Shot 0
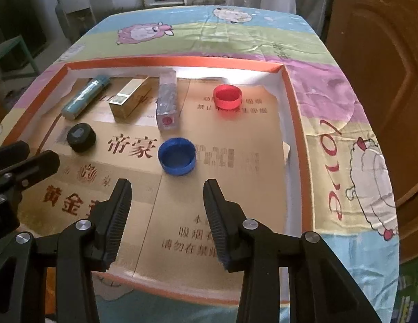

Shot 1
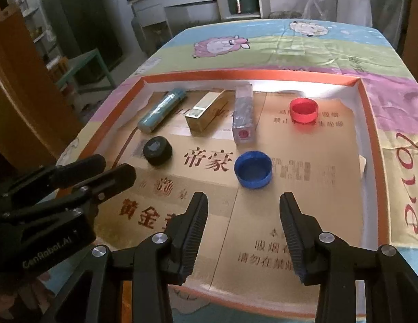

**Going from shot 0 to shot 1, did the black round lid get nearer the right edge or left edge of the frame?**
right edge

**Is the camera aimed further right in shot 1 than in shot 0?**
no

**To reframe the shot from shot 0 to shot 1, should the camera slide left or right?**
left

